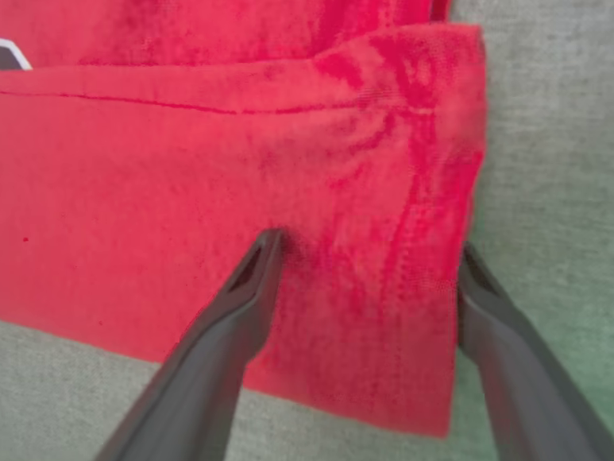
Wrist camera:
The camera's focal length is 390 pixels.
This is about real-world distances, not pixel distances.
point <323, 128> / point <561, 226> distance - 0.062 m.
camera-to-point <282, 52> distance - 0.105 m.
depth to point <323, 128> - 0.098 m.
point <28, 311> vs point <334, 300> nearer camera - Point <334, 300>.
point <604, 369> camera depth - 0.083 m.
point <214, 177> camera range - 0.116 m.
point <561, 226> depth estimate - 0.084 m.
